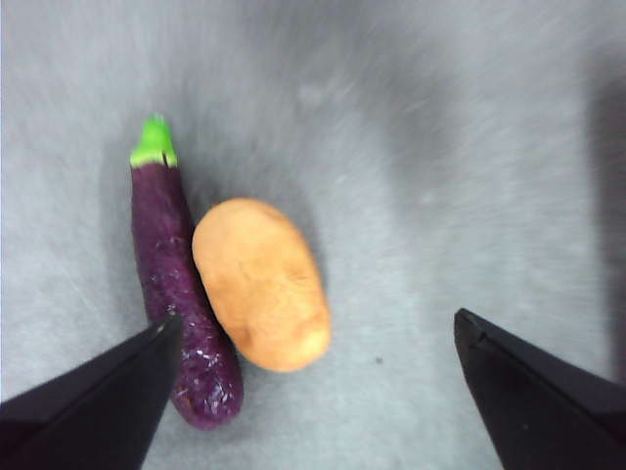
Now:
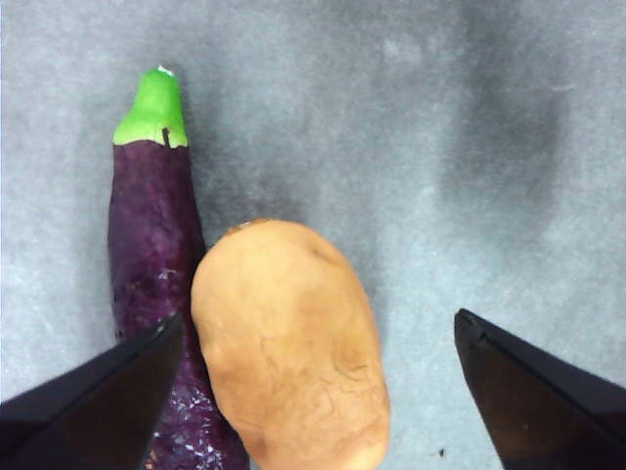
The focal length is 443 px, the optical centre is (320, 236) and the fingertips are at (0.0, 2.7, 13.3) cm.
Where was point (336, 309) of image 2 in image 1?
[284, 244]
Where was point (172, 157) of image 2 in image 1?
[169, 170]
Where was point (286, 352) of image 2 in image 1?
[255, 270]
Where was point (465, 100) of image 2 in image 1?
[356, 119]
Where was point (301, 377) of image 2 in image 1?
[267, 284]
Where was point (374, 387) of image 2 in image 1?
[314, 291]
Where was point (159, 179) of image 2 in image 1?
[163, 184]
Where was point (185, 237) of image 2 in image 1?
[183, 218]
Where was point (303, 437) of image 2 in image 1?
[272, 323]
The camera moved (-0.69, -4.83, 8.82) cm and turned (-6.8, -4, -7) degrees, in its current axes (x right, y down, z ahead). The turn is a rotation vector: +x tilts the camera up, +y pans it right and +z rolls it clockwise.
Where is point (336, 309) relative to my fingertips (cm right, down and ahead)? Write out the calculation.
Same point in image 1: (284, 244)
Lens distortion: small
Corrected for the turn = (284, 244) rotated by (6.8, 4, 7) degrees = (317, 189)
Disparity in y = 189 - 309 = -120 px
Pixels from centre = 189 - 236 = -47 px
Depth = (focal length × move down - pixels from centre × move ahead) / disparity = (443 × (-4.83) - (-47) × 8.82) / (-120) = (-2139.69 - (-414.54)) / (-120) = -1725.15 / (-120) = 14.4 cm
Right of the camera = (x - centre x) × depth / focal length = (336 - 320) × 14.4 / 443 = 0.5 cm
Down from the camera = (y - centre y) × depth / focal length = (309 - 236) × 14.4 / 443 = 2.4 cm
From the fingertips = (right, down, depth) - fingertips = (0.5, 2.4, 14.4) - (0.0, 2.7, 13.3) = (0.5, -0.3, 1.1) cm
Between the fingers? maybe
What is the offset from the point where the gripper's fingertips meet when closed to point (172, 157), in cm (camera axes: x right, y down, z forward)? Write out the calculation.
Same point in image 1: (169, 170)
Lens distortion: small
Corrected for the turn = (169, 170) rotated by (6.8, 4, 7) degrees = (211, 101)
Disparity in y = 101 - 157 = -56 px
Pixels from centre = 101 - 236 = -135 px
Depth = (focal length × move down - pixels from centre × move ahead) / disparity = (443 × (-4.83) - (-135) × 8.82) / (-56) = (-2139.69 - (-1190.7)) / (-56) = -948.99 / (-56) = 16.9 cm
Right of the camera = (x - centre x) × depth / focal length = (172 - 320) × 16.9 / 443 = -5.6 cm
Down from the camera = (y - centre y) × depth / focal length = (157 - 236) × 16.9 / 443 = -3.0 cm
From the fingertips = (right, down, depth) - fingertips = (-5.6, -3.0, 16.9) - (0.0, 2.7, 13.3) = (-5.6, -5.7, 3.6) cm
Between the fingers? no
